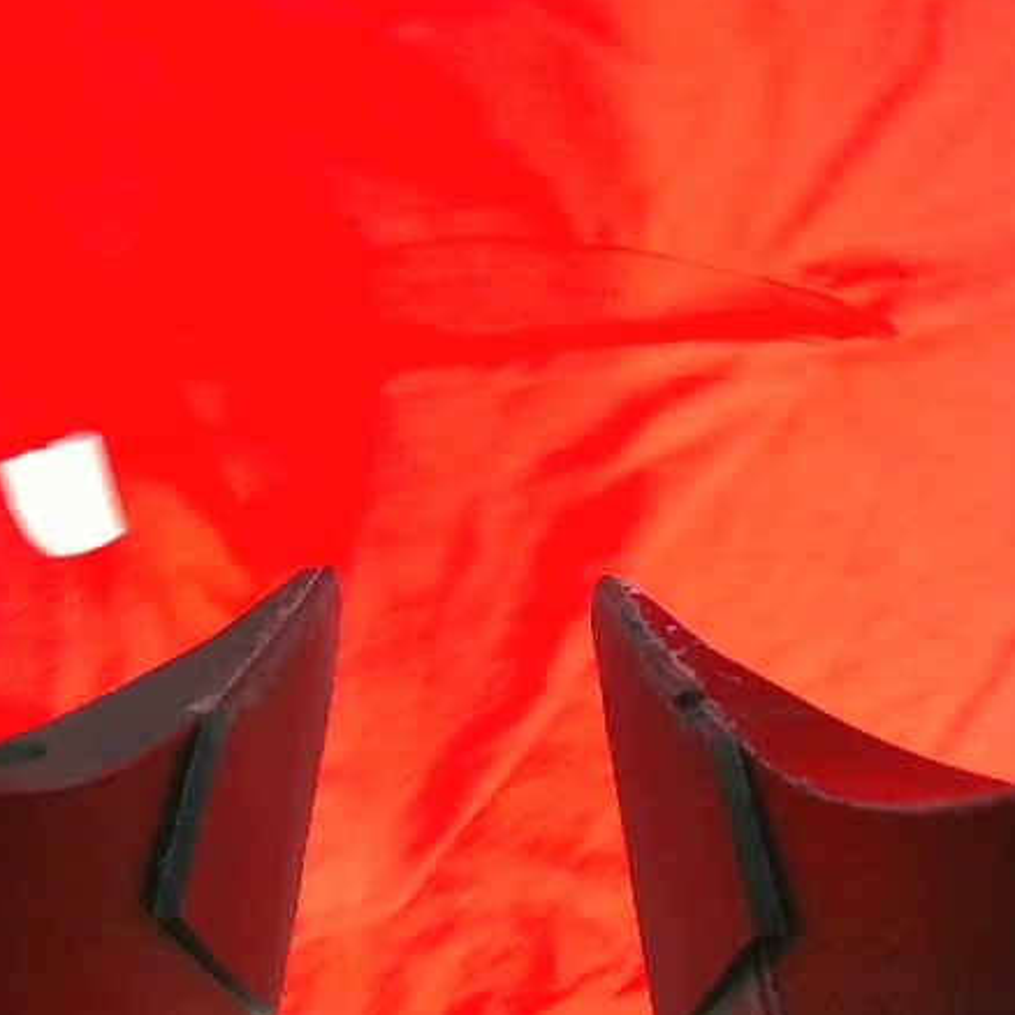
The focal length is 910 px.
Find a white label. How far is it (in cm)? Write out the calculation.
Pixel: (63, 494)
Endpoints: (46, 448), (81, 552)
Size in the image = sqrt((81 - 46)**2 + (552 - 448)**2) = 110 px
Actual size ~ 2.7 cm
Distance from the camera = focal length * actual size / size in the image = 910 * 2.7 / 110 = 22.3 cm
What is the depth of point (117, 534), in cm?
22.4
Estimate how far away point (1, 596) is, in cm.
22.2
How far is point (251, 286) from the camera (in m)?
0.219
